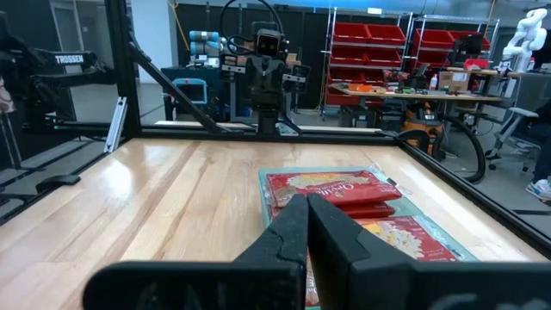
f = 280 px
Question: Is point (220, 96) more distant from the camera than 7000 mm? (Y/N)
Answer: N

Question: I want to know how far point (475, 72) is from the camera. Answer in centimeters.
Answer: Along the camera's viewing axis, point (475, 72) is 335.9 cm out.

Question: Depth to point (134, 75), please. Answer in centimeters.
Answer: The camera sees point (134, 75) at a depth of 68.5 cm.

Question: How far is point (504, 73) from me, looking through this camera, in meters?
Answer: The z-distance from the camera to point (504, 73) is 3.091 m.

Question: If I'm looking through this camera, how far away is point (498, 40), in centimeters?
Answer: Point (498, 40) sits 419.6 cm from the camera.

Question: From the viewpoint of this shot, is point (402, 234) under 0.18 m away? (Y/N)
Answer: N

